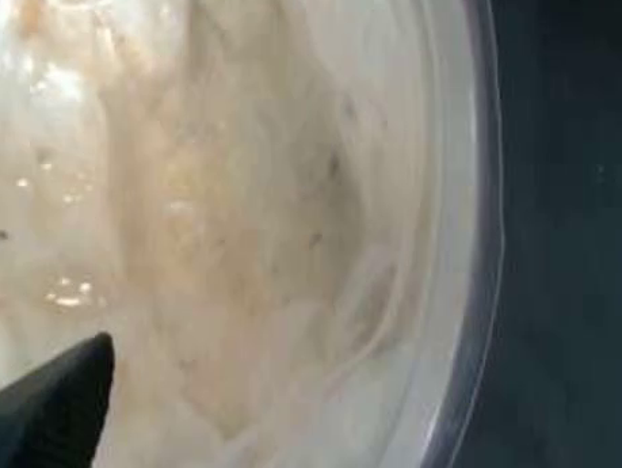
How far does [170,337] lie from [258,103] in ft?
0.20

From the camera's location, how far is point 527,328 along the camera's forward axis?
0.540 ft

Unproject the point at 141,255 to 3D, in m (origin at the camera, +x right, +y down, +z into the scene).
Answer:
(-0.052, 0.006, 0.206)

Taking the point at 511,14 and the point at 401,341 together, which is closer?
the point at 401,341

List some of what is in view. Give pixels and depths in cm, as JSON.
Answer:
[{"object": "beige lidded bowl", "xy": [214, 221], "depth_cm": 21.3}]

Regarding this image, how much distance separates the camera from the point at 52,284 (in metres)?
0.19

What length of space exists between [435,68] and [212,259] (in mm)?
100

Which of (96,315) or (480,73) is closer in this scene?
(480,73)

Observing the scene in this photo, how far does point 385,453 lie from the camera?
4.26 inches

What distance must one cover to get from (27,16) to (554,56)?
163 mm

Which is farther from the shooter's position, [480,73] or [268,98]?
[268,98]

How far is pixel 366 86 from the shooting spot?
170 mm

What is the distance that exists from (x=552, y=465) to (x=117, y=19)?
169mm

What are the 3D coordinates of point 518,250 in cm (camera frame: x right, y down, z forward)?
(5.5, 0.4, 17.3)

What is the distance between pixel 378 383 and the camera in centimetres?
11.6

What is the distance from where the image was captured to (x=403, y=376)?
4.44 inches

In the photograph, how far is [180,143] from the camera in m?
0.22

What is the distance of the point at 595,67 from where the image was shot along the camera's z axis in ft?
0.58
